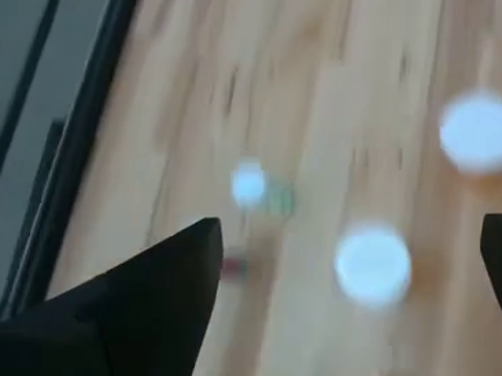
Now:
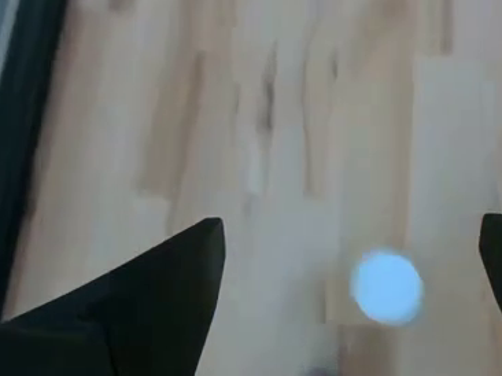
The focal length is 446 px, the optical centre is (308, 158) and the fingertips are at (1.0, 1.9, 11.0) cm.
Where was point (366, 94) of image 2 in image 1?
[288, 91]
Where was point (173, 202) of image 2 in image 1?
[169, 157]
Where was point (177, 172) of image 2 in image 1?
[174, 136]
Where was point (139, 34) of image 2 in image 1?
[163, 52]
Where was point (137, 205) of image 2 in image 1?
[149, 158]
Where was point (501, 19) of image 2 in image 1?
[376, 42]
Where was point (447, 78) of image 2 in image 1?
[338, 80]
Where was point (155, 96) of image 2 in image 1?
[168, 91]
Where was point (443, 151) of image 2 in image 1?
[327, 125]
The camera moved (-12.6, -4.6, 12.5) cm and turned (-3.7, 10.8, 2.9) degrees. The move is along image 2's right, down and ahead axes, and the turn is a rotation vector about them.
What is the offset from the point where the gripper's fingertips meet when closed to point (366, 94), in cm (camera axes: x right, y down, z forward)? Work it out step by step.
Match in image 1: (288, 91)
Lens distortion: small
Corrected for the turn = (288, 91) rotated by (3.7, -10.8, -2.9) degrees = (197, 62)
Disparity in x = 197 - 366 = -169 px
Pixels from centre = 197 - 308 = -111 px
Depth = (focal length · move right - pixels from centre · move ahead) / disparity = (446 · (-12.6) - (-111) · 12.5) / (-169) = (-5619.6 - (-1387.5)) / (-169) = -4232.1 / (-169) = 25.0 cm
Right of the camera = (x - centre x) · depth / focal length = (366 - 308) · 25.0 / 446 = 3.3 cm
Down from the camera = (y - centre y) · depth / focal length = (94 - 158) · 25.0 / 446 = -3.6 cm
From the fingertips = (right, down, depth) - fingertips = (3.3, -3.6, 25.0) - (1.0, 1.9, 11.0) = (2.3, -5.5, 14.0) cm
Between the fingers? no
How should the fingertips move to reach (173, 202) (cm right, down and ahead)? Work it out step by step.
Match in image 1: (169, 157)
Lens distortion: small
Corrected for the turn = (169, 157) rotated by (3.7, -10.8, -2.9) degrees = (69, 137)
Disparity in x = 69 - 173 = -104 px
Pixels from centre = 69 - 308 = -239 px
Depth = (focal length · move right - pixels from centre · move ahead) / disparity = (446 · (-12.6) - (-239) · 12.5) / (-104) = (-5619.6 - (-2987.5)) / (-104) = -2632.1 / (-104) = 25.3 cm
Right of the camera = (x - centre x) · depth / focal length = (173 - 308) · 25.3 / 446 = -7.7 cm
Down from the camera = (y - centre y) · depth / focal length = (202 - 158) · 25.3 / 446 = 2.5 cm
From the fingertips = (right, down, depth) - fingertips = (-7.7, 2.5, 25.3) - (1.0, 1.9, 11.0) = (-8.7, 0.6, 14.3) cm
Between the fingers? no
